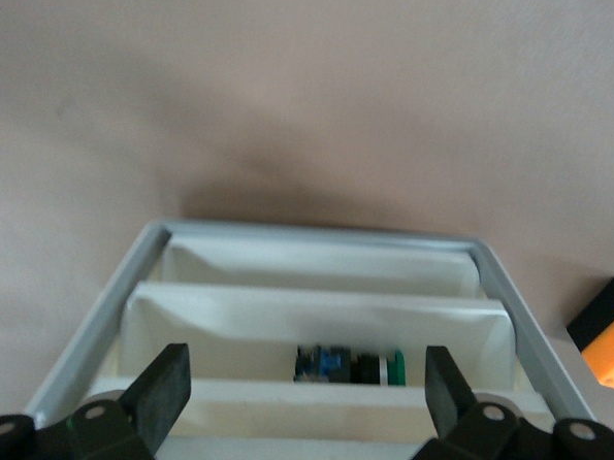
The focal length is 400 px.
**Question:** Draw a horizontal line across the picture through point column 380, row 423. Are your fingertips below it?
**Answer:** no

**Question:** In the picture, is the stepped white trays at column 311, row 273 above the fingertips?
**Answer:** yes

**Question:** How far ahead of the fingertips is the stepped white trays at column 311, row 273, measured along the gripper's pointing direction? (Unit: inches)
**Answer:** 6.9 in

